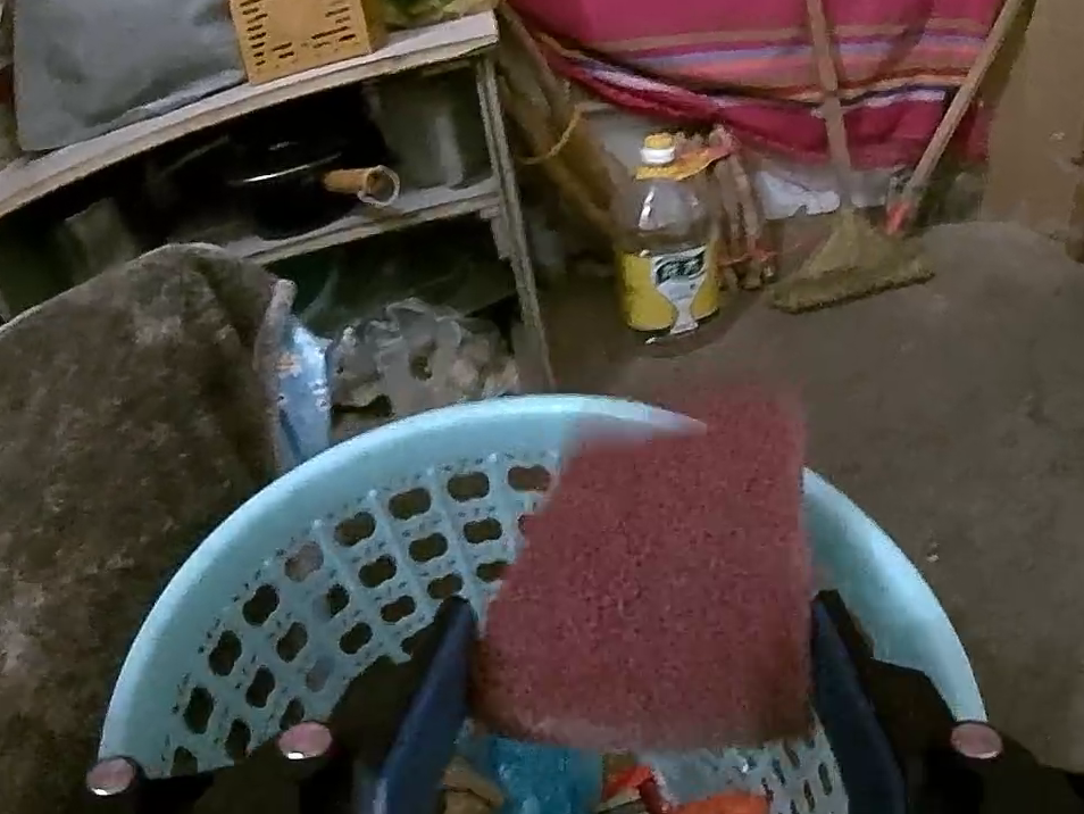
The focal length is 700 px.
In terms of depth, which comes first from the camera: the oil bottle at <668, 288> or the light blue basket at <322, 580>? light blue basket
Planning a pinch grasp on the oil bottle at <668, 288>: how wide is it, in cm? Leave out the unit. 14.8
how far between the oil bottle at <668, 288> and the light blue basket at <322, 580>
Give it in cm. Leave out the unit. 83.9
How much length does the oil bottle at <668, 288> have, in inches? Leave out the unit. 12.6
